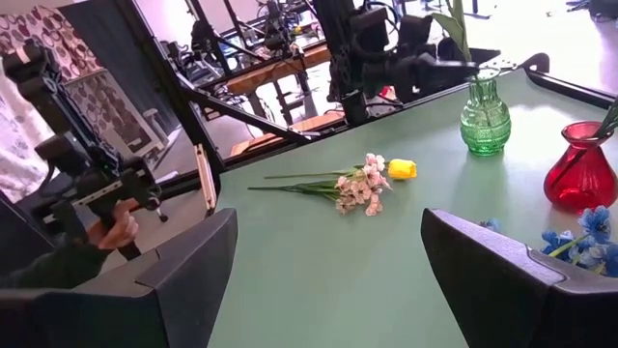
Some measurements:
Question: Explaining to a person looking back at the camera: is the yellow bud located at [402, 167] on their left or right relative to the red vase?
Answer: right

Question: If a sheet were pulled sideways across the picture so it covered the red vase before the yellow bud, which side would it come from, right or left?
Answer: right

Question: Moving the blue flower located at [593, 220] the greatest distance sideways to touch a side border, which border, right or left, would it touch?
Answer: left

